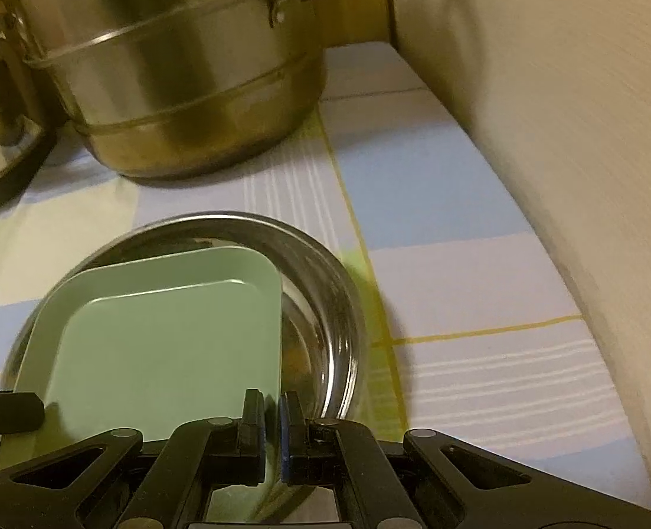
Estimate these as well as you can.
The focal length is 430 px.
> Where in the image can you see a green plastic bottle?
I don't see the green plastic bottle anywhere in the frame.
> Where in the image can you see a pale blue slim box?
I can't see the pale blue slim box here.
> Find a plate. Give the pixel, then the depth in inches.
(164, 336), 7.1 in
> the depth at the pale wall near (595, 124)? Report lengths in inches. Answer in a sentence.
The depth of the pale wall near (595, 124) is 7.7 in.
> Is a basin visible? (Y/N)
Y.
